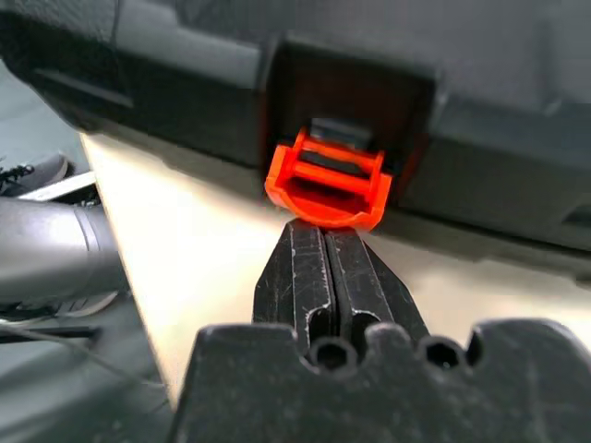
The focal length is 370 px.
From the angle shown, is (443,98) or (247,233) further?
(247,233)

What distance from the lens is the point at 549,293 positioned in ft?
0.411

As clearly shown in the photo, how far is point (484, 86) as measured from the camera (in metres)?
0.080

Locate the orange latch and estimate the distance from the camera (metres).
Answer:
(326, 180), 0.092 metres

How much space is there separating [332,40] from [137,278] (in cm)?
9.7

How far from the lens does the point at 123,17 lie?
0.290ft

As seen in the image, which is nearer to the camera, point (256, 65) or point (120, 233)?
point (256, 65)

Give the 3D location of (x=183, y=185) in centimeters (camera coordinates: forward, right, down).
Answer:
(14.1, -4.2, -1.3)

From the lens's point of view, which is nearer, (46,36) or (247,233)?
(46,36)

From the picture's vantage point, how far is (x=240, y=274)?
0.414ft

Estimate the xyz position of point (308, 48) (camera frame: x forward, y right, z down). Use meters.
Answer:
(0.084, 0.004, -0.039)

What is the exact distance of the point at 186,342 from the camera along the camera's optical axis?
11.7 cm

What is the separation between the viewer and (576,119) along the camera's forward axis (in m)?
0.078

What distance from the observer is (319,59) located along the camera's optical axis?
3.32 inches

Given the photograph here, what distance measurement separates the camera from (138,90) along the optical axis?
0.098 meters

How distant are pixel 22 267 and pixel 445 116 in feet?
1.069

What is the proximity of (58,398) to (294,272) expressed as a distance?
0.848 meters
